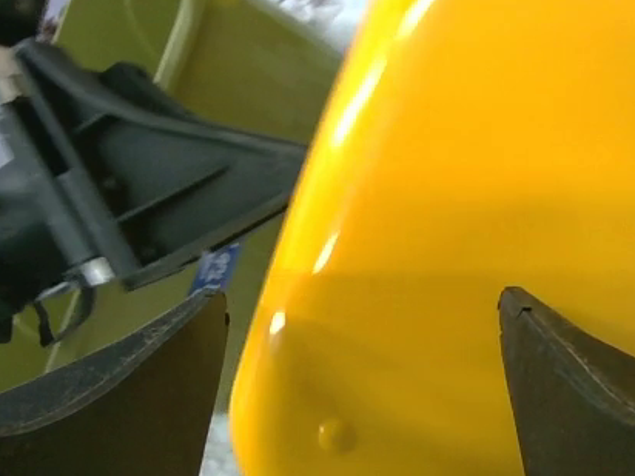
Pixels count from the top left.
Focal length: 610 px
Depth to pixel (310, 268), please. [cm] -> Approx. 15.0 cm.
Range to pixel (423, 258) in cm? -> Approx. 15.0 cm.
Could you estimate how far pixel (63, 79) is from the camera in cm? -> Approx. 23.1 cm.
Find the depth of pixel (589, 398). [cm] -> Approx. 7.9 cm.
Which one is closer to the lens, pixel (403, 392) or pixel (316, 94), in this image? -> Pixel (403, 392).
